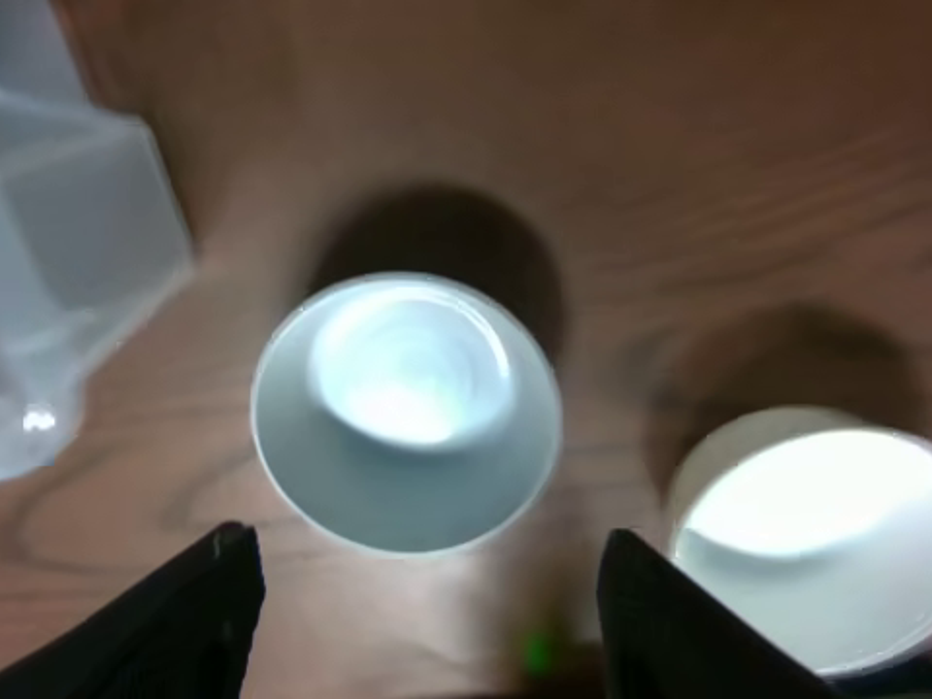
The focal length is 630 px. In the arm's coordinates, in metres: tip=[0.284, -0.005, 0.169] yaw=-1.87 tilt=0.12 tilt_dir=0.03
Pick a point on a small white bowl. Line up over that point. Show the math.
Small white bowl: pixel (835, 523)
Going straight down, the gripper lands at: (441, 300)
Gap right in the picture ≈ 0.184 m
Gap up in the picture ≈ -0.104 m
Picture right, in the arm's axes = (cos(yaw), sin(yaw)) = (cos(-1.87), sin(-1.87)) = (-0.295, -0.956)
Picture up, in the arm's axes = (-sin(yaw), cos(yaw)) = (0.956, -0.295)
Move = gap right × picture right + gap up × picture up = 0.184 × (-0.295, -0.956) + (-0.104) × (0.956, -0.295) = (-0.154, -0.145) m
Goal = tip + move = (0.284, -0.005) + (-0.154, -0.145) = (0.130, -0.150) m
Length of the move = √((-0.154)² + (-0.145)²) = 0.212 m
Lined up before moving (within 0.02 m)? 0.212 ≥ 0.02, so no
